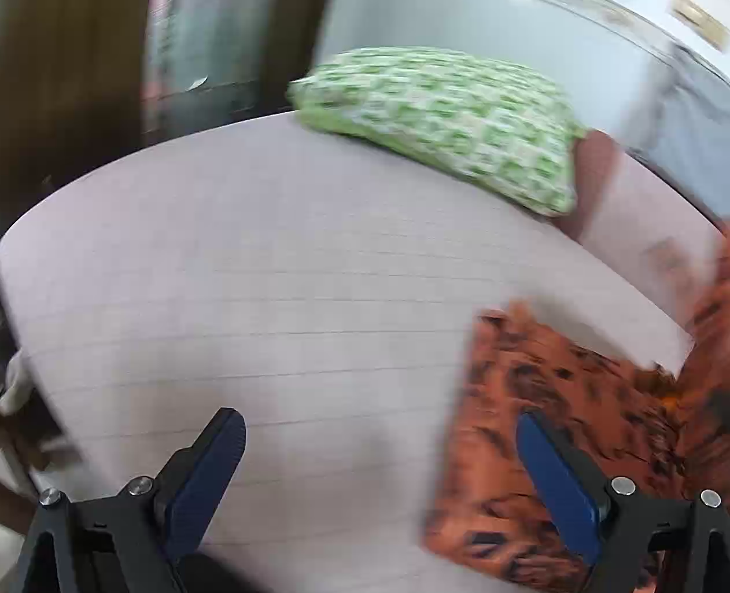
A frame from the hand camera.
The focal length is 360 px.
What's the distance to the pale wall at x=495, y=19 from the camera position? A rough figure will do. Reply in plain English.
Maybe 727 mm.
Which has the larger depth value, the pale bed sheet at x=263, y=292 or the surface at x=500, y=280? Reply in plain English.
That's the surface at x=500, y=280.
how far away is the surface at x=453, y=553 from the camera in this shot
A rough figure will do. Reply in plain English.
Looks like 145 mm.
Depth to the surface at x=259, y=193, please. A rough figure will do. Reply in plain English.
It's roughly 363 mm from the lens.
Of the surface at x=533, y=535 and the surface at x=295, y=360, is the latter farther from the camera? (yes/no)
yes
depth from camera for the surface at x=538, y=304
A rough figure will do. Reply in plain English.
Its depth is about 354 mm.
What's the range from the camera to the surface at x=397, y=512? A rough figure will do. Reply in plain English.
I'd estimate 162 mm.
